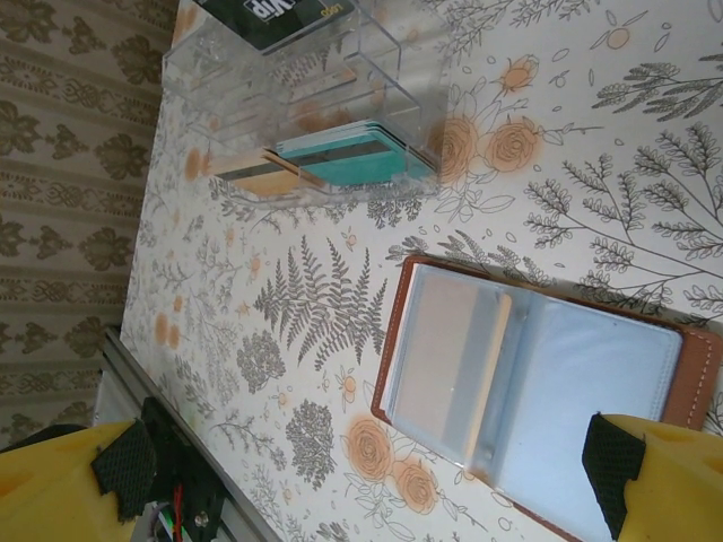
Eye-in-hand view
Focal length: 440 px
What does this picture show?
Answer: It shows an open wallet and a clear rack of cards on a flower-patterned surface, seen from between two yellow gripper fingers.
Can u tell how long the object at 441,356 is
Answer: It measures roughly 0.095 metres.
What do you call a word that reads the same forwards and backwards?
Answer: A palindrome
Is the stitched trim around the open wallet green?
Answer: No, the stitched trim around the open wallet is brown.
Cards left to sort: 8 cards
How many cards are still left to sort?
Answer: 8 cards
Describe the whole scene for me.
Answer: A table with a botanical print of ferns, sprigs and orange flowers holds an open wallet with clear sleeves and a clear plastic rack of cards. Patterned wallpaper or fabric is visible on the left. Yellow gripper fingers with dark pads reach in from the bottom corners.
